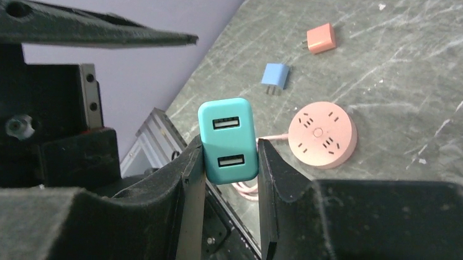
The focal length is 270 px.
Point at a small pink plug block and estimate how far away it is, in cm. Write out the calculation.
Position in the image: (321, 35)
Edge pixels: (307, 43), (334, 34)
Apparent span = √((334 - 307)² + (43 - 34)²) = 28 px
Actual span ≈ 4.7 cm
Depth = focal length · actual span / apparent span = 270 · 4.7 / 28 = 45.3 cm
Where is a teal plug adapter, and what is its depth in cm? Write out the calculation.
Position in the image: (225, 120)
Edge pixels: (223, 100), (234, 182)
Apparent span = √((234 - 223)² + (182 - 100)²) = 83 px
Actual span ≈ 3.9 cm
Depth = focal length · actual span / apparent span = 270 · 3.9 / 83 = 12.7 cm
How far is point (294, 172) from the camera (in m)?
0.095
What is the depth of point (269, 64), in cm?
51.4
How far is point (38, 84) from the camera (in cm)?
16.2
